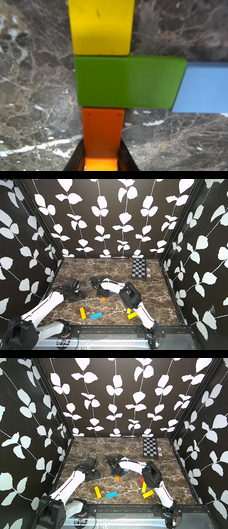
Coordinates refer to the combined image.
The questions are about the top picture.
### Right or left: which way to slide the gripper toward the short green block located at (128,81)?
right

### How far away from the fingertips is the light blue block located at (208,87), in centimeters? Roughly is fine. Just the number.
9

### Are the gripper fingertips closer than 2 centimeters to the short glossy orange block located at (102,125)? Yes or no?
No.

